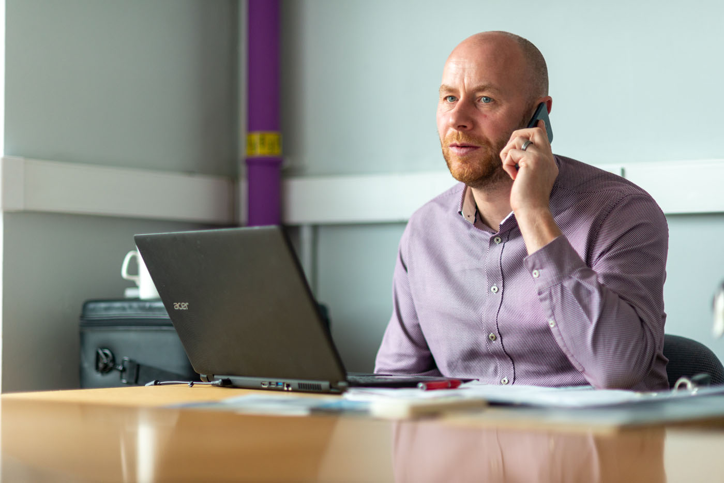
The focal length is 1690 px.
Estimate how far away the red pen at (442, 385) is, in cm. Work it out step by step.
Opposite edges: (417, 386), (461, 383)
Real size parallel to the image plane ≈ 7.3 cm
Apparent size = √((461 − 417)² + (386 − 383)²) = 44 px
Depth = focal length × real size / apparent size = 1690 × 7.3 / 44 = 280.4 cm
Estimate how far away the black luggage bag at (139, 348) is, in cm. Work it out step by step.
Opposite edges: (80, 374), (198, 374)
Real size parallel to the image plane ≈ 28.4 cm
Apparent size = 198 − 80 = 118 px
Depth = focal length × real size / apparent size = 1690 × 28.4 / 118 = 406.7 cm
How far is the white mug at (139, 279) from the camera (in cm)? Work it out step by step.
Opposite edges: (129, 251), (152, 299)
Real size parallel to the image plane ≈ 12.9 cm
Apparent size = √((152 − 129)² + (299 − 251)²) = 53 px
Depth = focal length × real size / apparent size = 1690 × 12.9 / 53 = 411.3 cm
